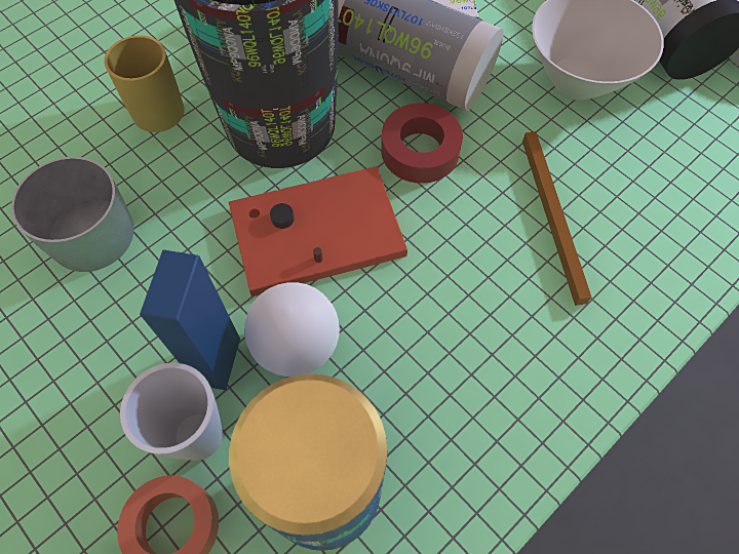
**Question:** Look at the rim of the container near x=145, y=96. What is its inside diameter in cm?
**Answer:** 3.8

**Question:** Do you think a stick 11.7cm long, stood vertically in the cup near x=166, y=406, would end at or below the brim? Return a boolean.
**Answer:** False

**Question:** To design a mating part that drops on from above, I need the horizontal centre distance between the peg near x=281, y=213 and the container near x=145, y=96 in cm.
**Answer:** 14.5

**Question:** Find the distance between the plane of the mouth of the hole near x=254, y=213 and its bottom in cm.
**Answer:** 0.5

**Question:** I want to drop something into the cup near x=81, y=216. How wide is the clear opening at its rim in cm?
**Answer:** 6.1

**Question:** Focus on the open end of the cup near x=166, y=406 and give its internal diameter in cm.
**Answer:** 4.1

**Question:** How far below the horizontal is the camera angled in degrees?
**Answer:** 64

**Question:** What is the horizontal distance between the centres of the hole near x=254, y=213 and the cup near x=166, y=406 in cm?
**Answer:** 15.3

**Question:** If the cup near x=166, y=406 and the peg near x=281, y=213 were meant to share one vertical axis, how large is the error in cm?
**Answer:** 15.3

